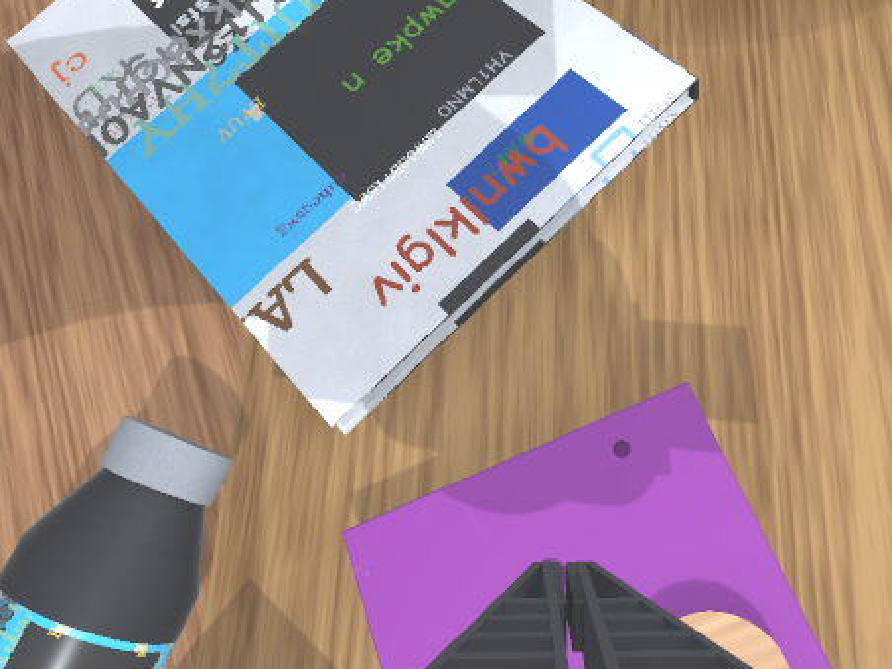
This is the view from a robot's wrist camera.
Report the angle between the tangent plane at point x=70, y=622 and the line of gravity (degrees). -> 60 deg
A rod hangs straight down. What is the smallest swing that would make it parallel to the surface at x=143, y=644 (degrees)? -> 14 deg
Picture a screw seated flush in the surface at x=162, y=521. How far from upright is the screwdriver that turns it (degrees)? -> 60 deg
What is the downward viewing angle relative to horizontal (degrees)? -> 64 deg
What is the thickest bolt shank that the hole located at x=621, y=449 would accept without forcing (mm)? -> 4 millimetres
